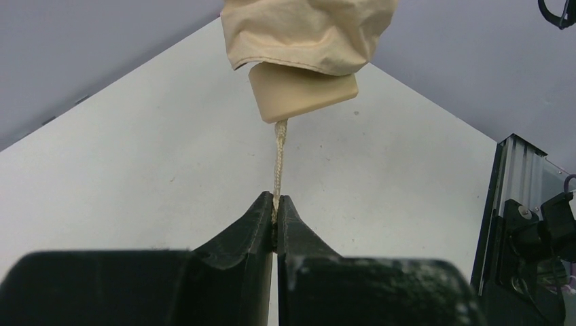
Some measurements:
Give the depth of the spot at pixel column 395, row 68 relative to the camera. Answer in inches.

Its depth is about 30 inches.

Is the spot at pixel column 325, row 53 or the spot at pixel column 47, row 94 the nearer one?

It's the spot at pixel column 325, row 53.

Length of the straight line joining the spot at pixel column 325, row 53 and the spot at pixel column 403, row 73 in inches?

Roughly 29 inches in a straight line.

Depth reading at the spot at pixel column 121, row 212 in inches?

Maybe 16 inches.

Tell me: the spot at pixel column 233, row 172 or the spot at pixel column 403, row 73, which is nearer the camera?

The spot at pixel column 233, row 172 sits closer.

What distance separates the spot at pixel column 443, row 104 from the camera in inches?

30 inches.

